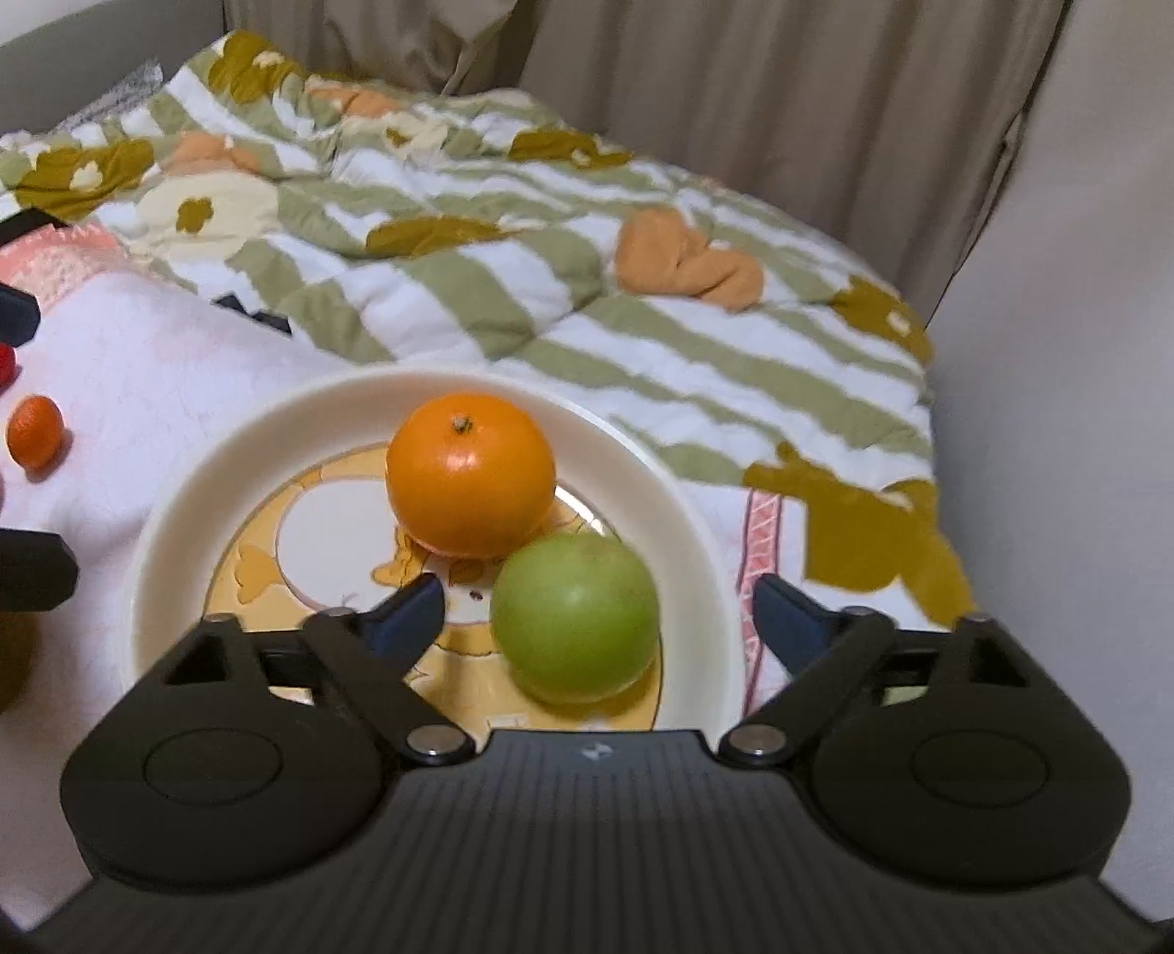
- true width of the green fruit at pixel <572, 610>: 5 centimeters
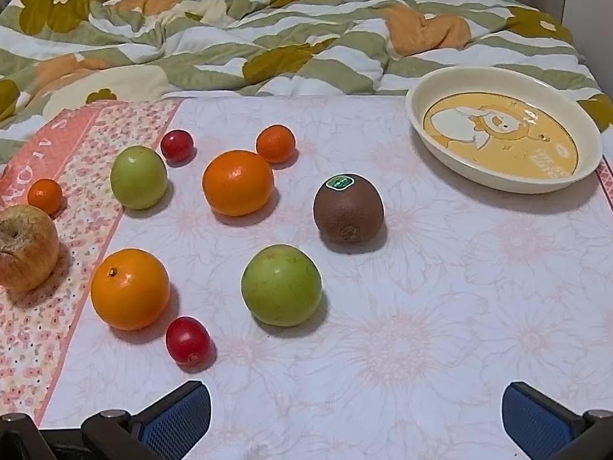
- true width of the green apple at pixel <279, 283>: 5 centimeters
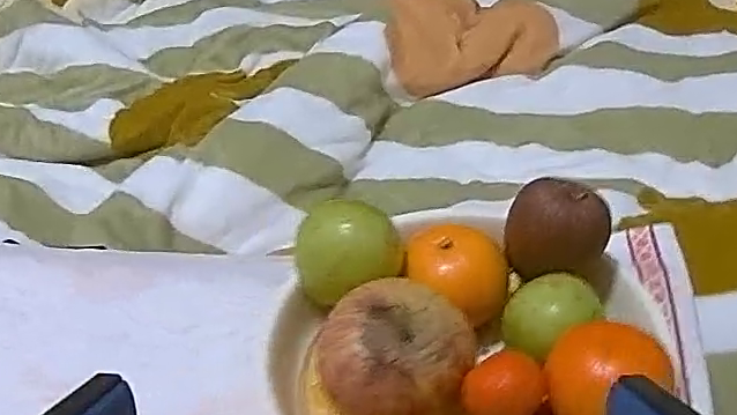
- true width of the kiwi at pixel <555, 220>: 5 centimeters
